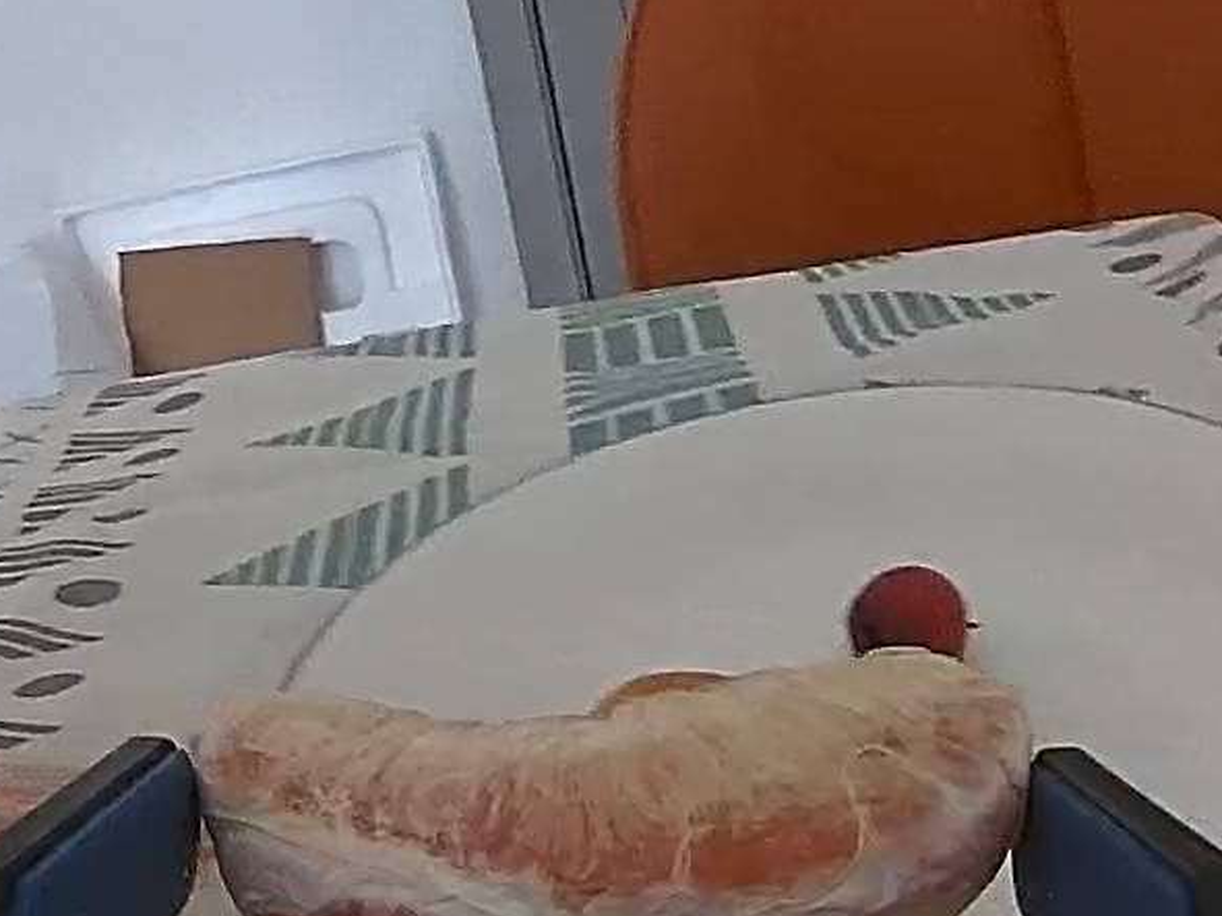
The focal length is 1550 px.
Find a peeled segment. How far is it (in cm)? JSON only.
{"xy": [664, 873], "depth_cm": 11.4}
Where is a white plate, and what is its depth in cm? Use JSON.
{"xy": [1192, 613], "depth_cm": 27.8}
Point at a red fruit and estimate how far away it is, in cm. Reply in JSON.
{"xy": [904, 602], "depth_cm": 29.4}
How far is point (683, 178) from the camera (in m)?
0.704
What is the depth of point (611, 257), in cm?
176.1
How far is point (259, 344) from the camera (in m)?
1.748
